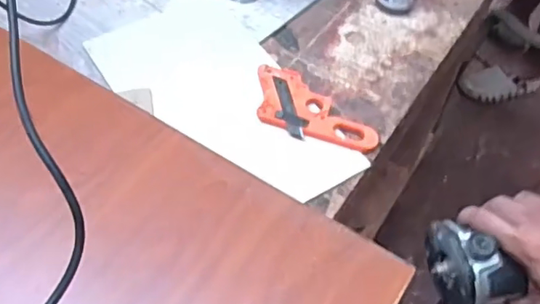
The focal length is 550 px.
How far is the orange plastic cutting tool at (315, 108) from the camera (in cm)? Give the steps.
Opposite edges: (261, 88), (379, 143)
True size across the view ~ 17.0 cm
Size in pixels = sqrt((379 - 261)**2 + (143 - 88)**2) = 130 px
Distance from the camera = focal length * true size / size in pixels = 550 * 17.0 / 130 = 71.9 cm
